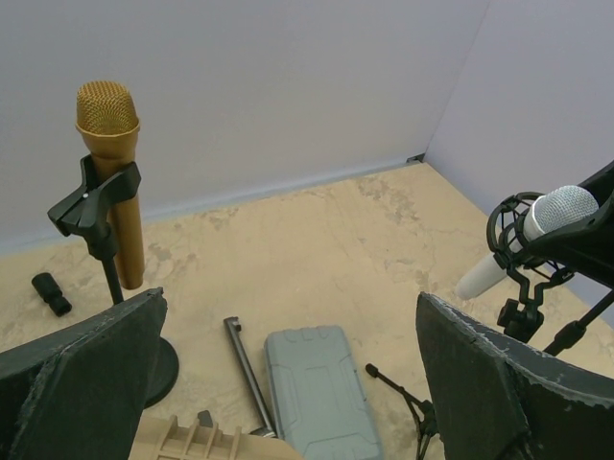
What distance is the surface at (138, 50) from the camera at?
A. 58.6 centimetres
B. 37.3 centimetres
A
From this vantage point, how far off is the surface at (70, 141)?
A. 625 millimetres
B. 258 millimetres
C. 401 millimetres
A
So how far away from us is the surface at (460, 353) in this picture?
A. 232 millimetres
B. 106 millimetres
B
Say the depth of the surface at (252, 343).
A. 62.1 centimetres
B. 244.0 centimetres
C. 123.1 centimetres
A
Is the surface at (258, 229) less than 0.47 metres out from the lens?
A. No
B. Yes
A
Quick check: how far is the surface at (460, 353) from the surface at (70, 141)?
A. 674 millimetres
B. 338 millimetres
A
